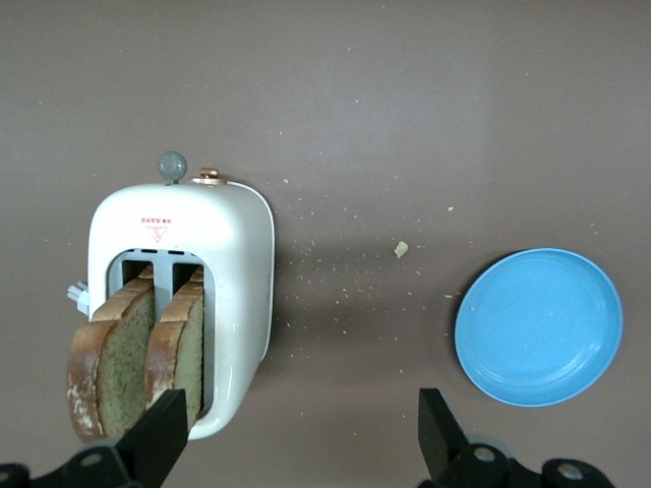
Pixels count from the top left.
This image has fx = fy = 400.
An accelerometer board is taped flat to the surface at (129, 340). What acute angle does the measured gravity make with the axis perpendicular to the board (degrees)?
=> Roughly 89°
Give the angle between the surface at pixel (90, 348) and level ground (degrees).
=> Roughly 36°
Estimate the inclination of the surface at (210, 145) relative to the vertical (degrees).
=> Roughly 90°
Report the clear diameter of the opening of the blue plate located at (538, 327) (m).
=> Roughly 0.18 m
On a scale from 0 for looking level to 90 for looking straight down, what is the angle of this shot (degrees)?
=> Roughly 81°
